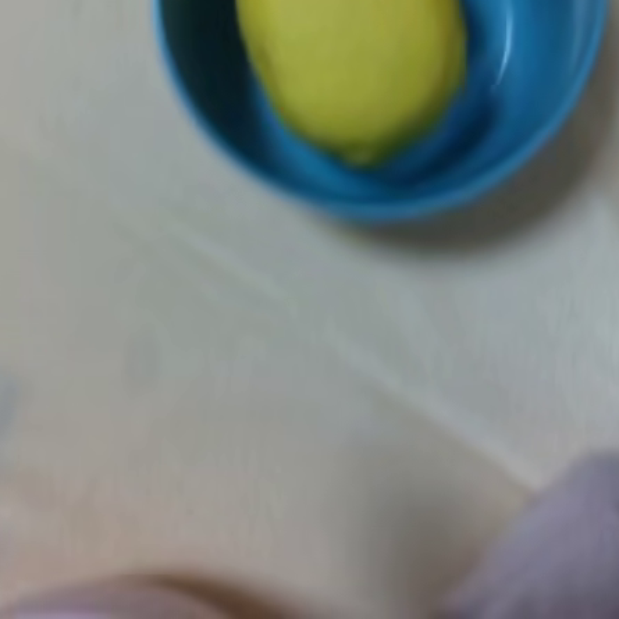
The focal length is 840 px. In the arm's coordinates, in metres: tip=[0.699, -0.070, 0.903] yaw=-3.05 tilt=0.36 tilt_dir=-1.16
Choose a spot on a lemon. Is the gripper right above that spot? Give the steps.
Lemon: pixel (354, 35)
Where the gripper would land: (336, 351)
Gap right in the picture ≈ 0.005 m
Gap up in the picture ≈ 0.087 m
Picture right, in the arm's axes = (cos(yaw), sin(yaw)) = (cos(-3.05), sin(-3.05)) = (-0.996, -0.091)
Picture up, in the arm's axes = (-sin(yaw), cos(yaw)) = (0.091, -0.996)
Move = gap right × picture right + gap up × picture up = 0.005 × (-0.996, -0.091) + 0.087 × (0.091, -0.996) = (0.003, -0.087) m
Target = tip + move = (0.699, -0.070) + (0.003, -0.087) = (0.702, -0.157) m
Distance to move = √(0.003² + (-0.087)²) = 0.087 m
Lined up (within 0.02 m)? 0.087 ≥ 0.02, so no
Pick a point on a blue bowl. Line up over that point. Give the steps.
Blue bowl: pixel (536, 6)
Where the gripper would land: (336, 351)
Gap right in the picture ≈ 0.057 m
Gap up in the picture ≈ 0.104 m
Picture right, in the arm's axes = (cos(yaw), sin(yaw)) = (cos(-3.05), sin(-3.05)) = (-0.996, -0.091)
Picture up, in the arm's axes = (-sin(yaw), cos(yaw)) = (0.091, -0.996)
Move = gap right × picture right + gap up × picture up = 0.057 × (-0.996, -0.091) + 0.104 × (0.091, -0.996) = (-0.047, -0.109) m
Target = tip + move = (0.699, -0.070) + (-0.047, -0.109) = (0.652, -0.179) m
Distance to move = √((-0.047)² + (-0.109)²) = 0.119 m
Already lined up (within 0.02 m)? 0.119 ≥ 0.02, so no
